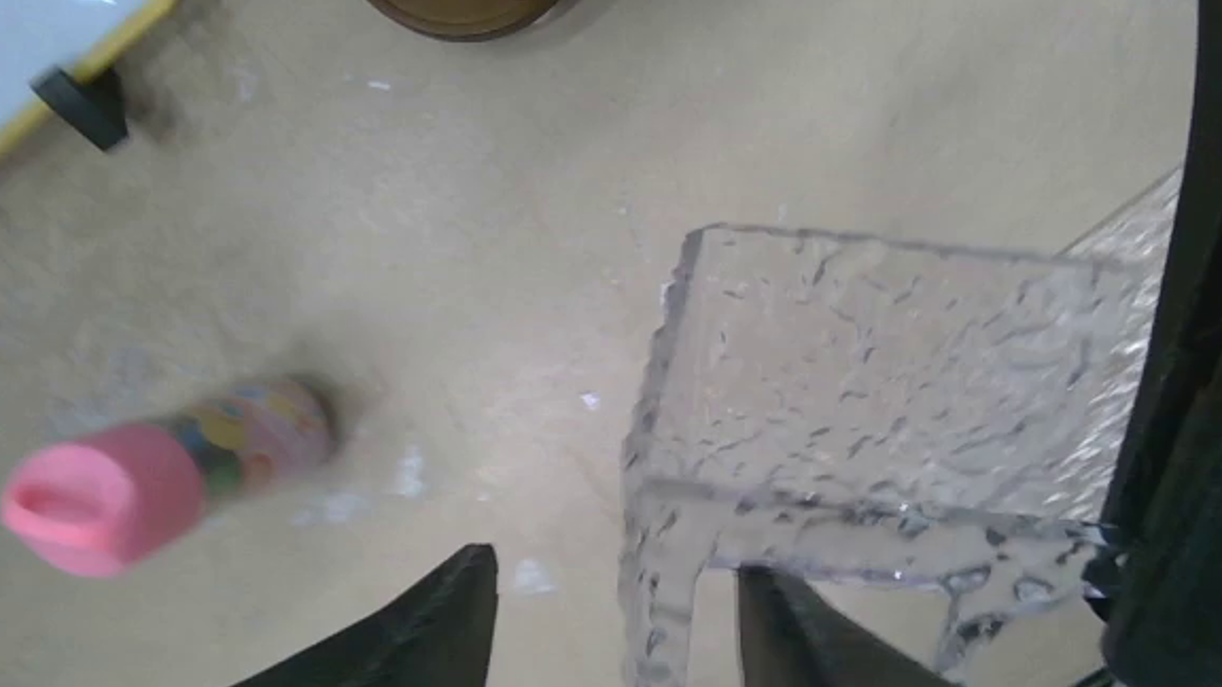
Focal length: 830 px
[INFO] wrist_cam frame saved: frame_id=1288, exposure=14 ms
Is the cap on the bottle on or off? It's on.
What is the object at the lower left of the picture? It is a small bottle with a pink cap and a colourful patterned body.
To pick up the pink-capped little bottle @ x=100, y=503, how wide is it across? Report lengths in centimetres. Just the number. 4
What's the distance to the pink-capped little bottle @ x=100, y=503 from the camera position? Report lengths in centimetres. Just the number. 23
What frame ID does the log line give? 1288
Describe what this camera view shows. A clear, textured plastic object with water-like droplet marks hangs into view beside a dark vertical shape on the right. Below it is a pale, scuffed surface with a small colourful bottle on the left, a white item with a yellow edge in the upper left corner and part of a brown rounded object at the top. Two dark gripper fingers reach in from the bottom.
